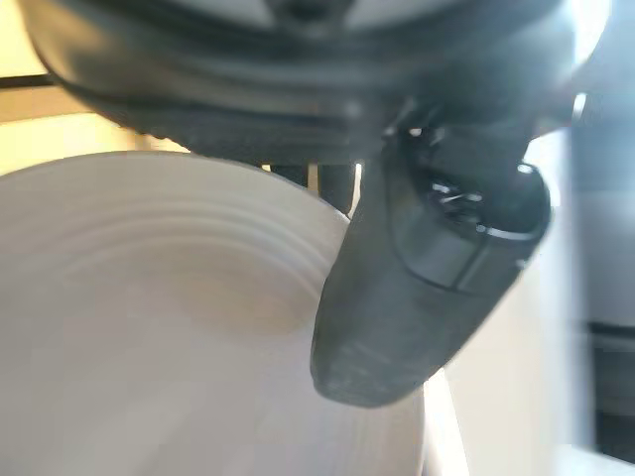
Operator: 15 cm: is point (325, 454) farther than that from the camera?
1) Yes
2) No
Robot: 2) No
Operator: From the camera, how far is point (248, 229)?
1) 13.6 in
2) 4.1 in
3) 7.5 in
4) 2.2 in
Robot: 2) 4.1 in
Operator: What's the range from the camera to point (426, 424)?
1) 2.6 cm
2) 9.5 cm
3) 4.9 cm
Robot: 2) 9.5 cm
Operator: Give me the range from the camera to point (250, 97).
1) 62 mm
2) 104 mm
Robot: 1) 62 mm
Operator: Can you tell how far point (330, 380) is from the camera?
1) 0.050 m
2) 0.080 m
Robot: 2) 0.080 m
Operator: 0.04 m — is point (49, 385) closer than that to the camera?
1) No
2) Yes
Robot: 1) No
